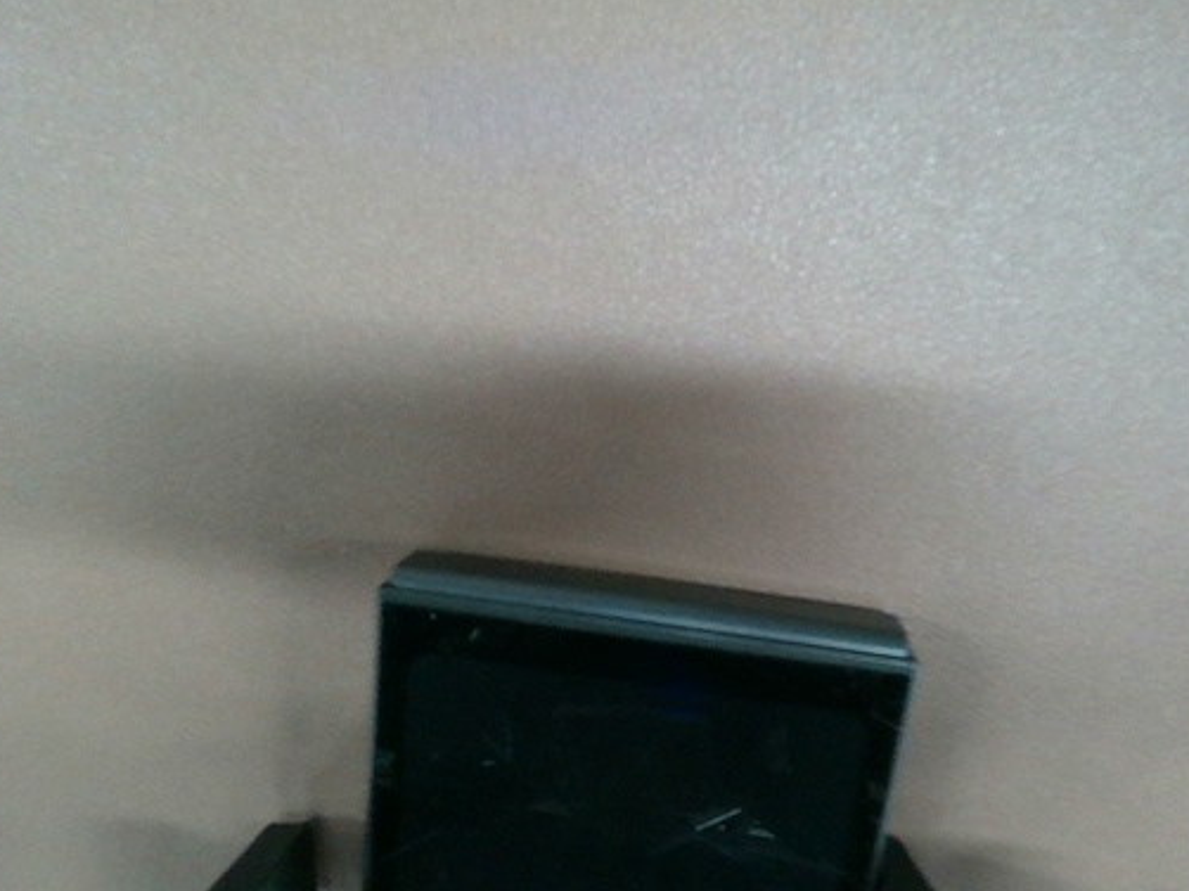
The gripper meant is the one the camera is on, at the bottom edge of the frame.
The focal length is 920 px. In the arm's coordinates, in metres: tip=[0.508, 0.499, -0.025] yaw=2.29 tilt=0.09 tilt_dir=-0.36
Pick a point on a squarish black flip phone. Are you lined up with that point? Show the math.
Squarish black flip phone: at (626, 825)
Spot straight below the gripper: (592, 849)
Offset right in the picture ≈ 0.010 m
Offset up in the picture ≈ 0.022 m
Picture right, in the arm's axes = (cos(yaw), sin(yaw)) = (cos(2.29), sin(2.29)) = (-0.659, 0.752)
Picture up, in the arm's axes = (-sin(yaw), cos(yaw)) = (-0.752, -0.659)
Move = offset right · picture right + offset up · picture up = 0.010 · (-0.659, 0.752) + 0.022 · (-0.752, -0.659) = (-0.023, -0.007) m
Target = tip + move = (0.508, 0.499) + (-0.023, -0.007) = (0.485, 0.492) m
Distance to move = √((-0.023)² + (-0.007)²) = 0.024 m
Lined up (within 0.02 m)? 0.024 ≥ 0.02, so no
